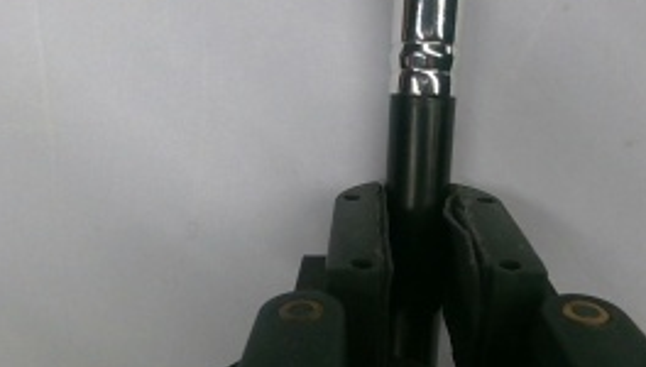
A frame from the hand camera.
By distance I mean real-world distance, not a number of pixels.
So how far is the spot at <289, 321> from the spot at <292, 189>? Somewhere around 0.045 metres.
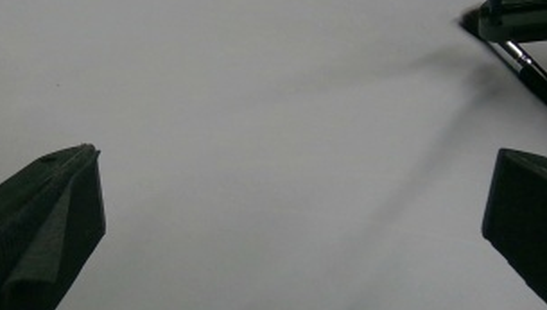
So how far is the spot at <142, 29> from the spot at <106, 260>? Somewhere around 0.163 metres.
